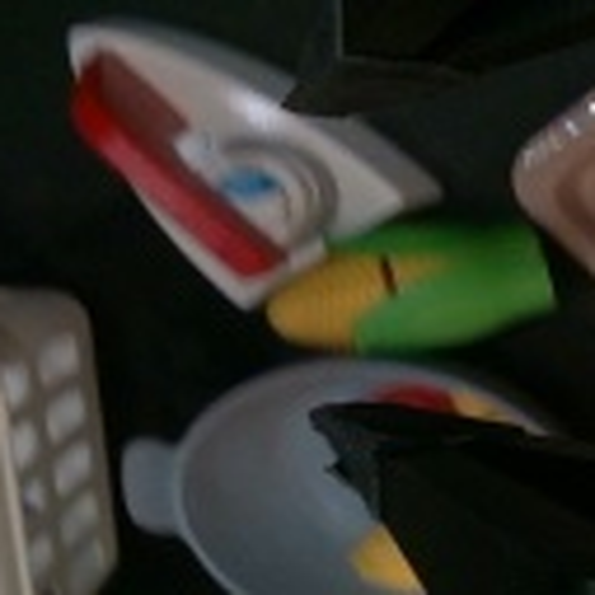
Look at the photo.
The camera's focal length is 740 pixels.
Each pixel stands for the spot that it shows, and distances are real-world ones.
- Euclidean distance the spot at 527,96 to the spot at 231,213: 9.0 cm
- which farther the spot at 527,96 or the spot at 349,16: the spot at 527,96
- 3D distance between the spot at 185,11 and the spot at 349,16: 18.8 cm
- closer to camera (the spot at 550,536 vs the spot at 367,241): the spot at 550,536
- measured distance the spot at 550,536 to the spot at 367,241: 19.9 cm
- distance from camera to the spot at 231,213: 26.8 cm
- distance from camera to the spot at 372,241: 27.5 cm
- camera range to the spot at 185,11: 28.4 cm
